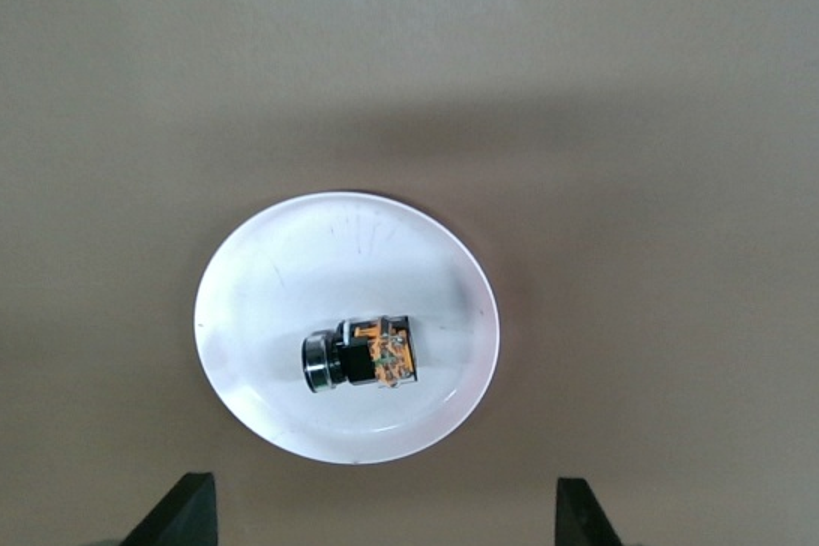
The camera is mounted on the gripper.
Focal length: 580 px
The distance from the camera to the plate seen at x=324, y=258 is 351 millimeters.
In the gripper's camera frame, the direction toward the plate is up.
